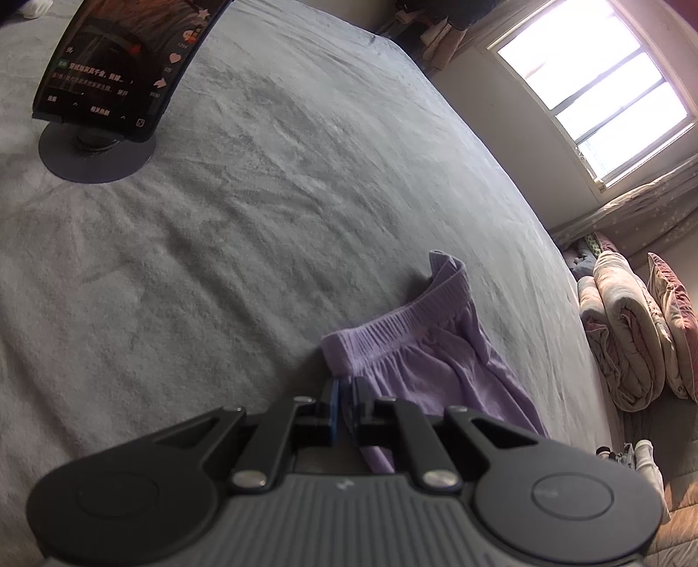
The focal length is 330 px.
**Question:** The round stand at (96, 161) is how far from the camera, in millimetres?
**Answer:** Approximately 142 millimetres.

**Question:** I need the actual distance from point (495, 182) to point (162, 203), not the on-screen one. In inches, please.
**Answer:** Approximately 40.2 inches.

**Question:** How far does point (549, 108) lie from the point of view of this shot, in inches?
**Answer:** Approximately 70.1 inches.

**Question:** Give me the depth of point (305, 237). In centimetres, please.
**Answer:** Approximately 22.2 centimetres.

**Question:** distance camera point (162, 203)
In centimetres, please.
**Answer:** Approximately 16.2 centimetres.

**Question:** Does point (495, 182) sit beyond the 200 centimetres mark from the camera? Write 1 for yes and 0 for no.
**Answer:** 0

